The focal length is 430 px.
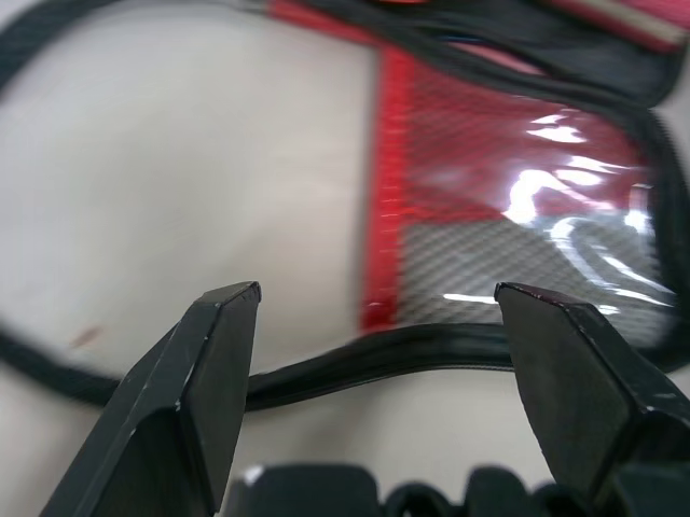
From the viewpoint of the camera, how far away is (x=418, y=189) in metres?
0.149

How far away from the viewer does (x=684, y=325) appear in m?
0.143

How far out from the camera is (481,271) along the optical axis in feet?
0.464

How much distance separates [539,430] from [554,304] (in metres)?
0.025

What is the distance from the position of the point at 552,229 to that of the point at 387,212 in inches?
2.38

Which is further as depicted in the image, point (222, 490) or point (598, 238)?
point (598, 238)

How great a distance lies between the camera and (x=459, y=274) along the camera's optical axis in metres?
0.140

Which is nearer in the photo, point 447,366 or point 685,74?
point 447,366

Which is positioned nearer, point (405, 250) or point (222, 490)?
point (222, 490)

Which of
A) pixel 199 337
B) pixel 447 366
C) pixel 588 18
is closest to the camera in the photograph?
pixel 199 337

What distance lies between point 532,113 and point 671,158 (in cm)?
5.7

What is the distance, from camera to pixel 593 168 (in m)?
0.161

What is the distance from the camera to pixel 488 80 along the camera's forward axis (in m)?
0.165

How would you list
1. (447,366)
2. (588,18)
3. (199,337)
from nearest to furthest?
(199,337) < (447,366) < (588,18)

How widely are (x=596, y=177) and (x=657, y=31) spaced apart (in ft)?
0.246

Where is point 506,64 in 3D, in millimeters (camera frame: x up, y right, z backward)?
(78, 64, -168)

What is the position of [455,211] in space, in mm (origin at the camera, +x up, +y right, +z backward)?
(17, 38, -148)

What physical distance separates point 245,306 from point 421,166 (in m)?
0.089

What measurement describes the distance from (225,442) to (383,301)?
73 mm

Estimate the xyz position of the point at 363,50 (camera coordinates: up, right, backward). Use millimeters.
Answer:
(86, 8, -173)

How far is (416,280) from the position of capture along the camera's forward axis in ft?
0.453

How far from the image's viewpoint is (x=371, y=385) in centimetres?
12.7

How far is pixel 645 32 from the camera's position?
177 mm
